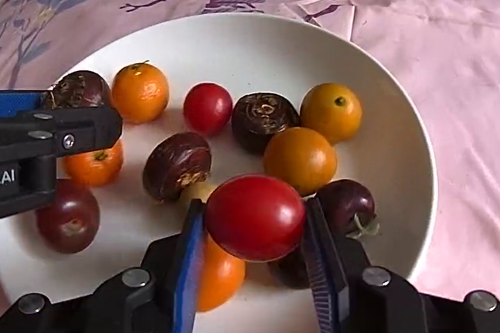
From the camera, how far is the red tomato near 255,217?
approx. 4.2 inches
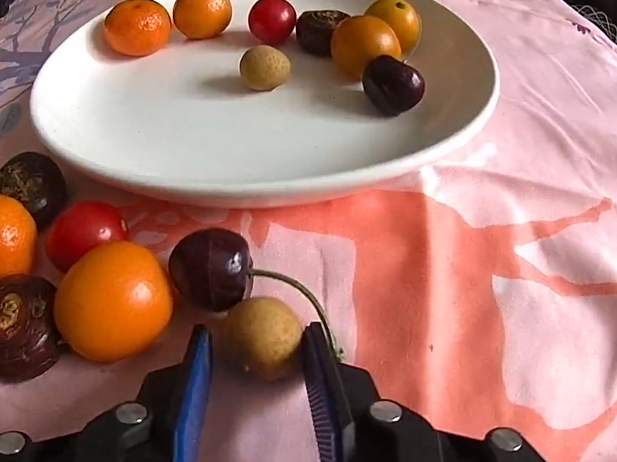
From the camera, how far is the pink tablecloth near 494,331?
approx. 4.8 inches
